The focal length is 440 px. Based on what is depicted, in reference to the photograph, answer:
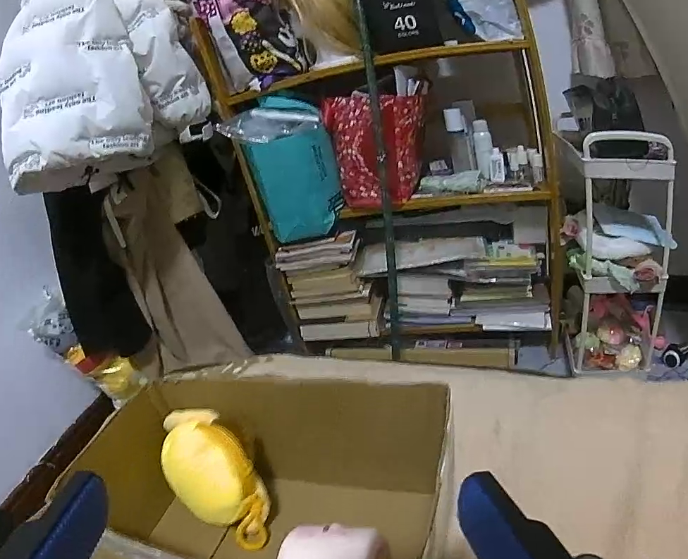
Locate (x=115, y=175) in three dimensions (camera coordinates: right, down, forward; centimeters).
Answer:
(-49.8, -25.2, 86.1)

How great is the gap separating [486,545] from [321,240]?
953 mm

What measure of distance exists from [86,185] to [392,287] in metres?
0.719

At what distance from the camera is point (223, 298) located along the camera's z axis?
1107mm

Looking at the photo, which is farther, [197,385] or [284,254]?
[284,254]

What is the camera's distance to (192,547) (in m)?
0.287

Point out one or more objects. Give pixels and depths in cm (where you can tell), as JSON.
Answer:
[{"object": "pink round plush", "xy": [332, 558], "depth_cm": 19.1}, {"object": "open cardboard box", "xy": [434, 449]}, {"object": "yellow plush", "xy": [209, 470], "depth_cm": 28.6}]

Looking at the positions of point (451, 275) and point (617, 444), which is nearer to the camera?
point (617, 444)

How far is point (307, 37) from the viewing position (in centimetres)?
90.0

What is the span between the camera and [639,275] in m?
0.681

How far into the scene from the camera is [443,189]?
37.35 inches

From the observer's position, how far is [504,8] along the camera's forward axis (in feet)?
2.347

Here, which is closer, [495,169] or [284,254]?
[495,169]

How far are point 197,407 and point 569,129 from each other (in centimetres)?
99.3

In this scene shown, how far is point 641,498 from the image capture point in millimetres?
247

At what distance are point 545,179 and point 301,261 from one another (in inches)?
23.70

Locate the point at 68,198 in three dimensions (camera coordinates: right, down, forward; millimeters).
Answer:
(-610, -210, 836)

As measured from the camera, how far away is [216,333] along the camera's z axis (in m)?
1.097
